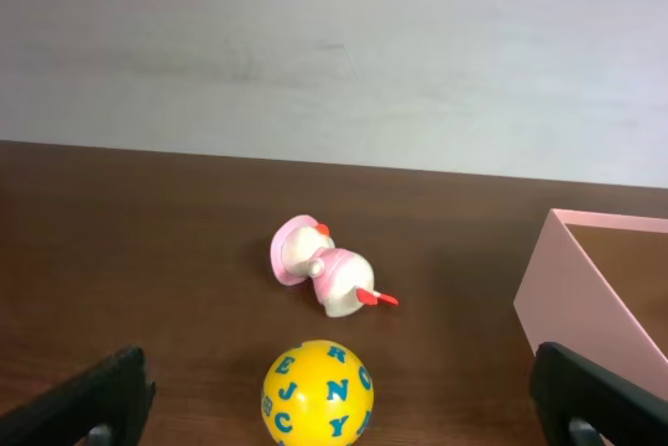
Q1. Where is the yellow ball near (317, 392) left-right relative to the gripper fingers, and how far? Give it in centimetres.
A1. left by 1.5 cm

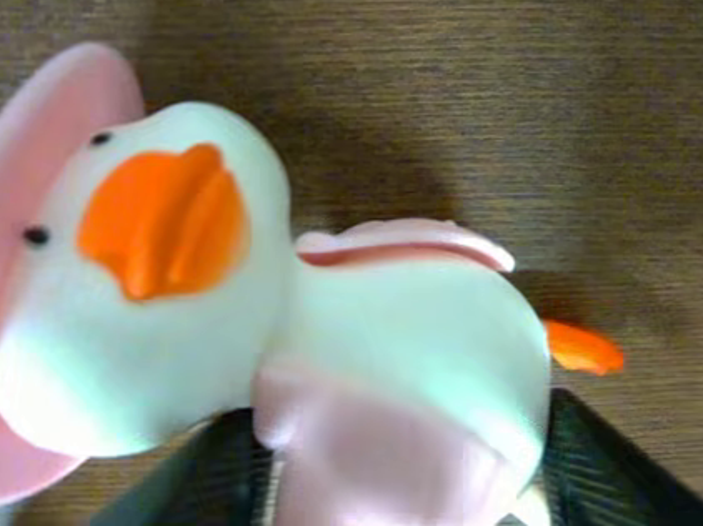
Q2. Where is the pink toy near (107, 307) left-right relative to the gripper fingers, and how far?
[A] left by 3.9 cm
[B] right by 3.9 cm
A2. A

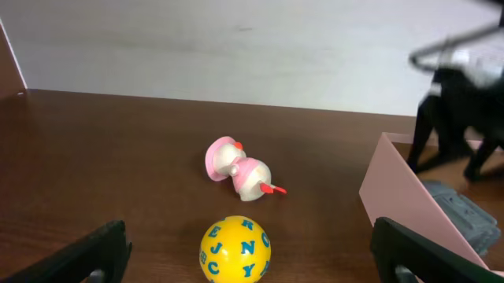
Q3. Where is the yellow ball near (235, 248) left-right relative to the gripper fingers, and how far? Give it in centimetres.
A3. left by 1.5 cm

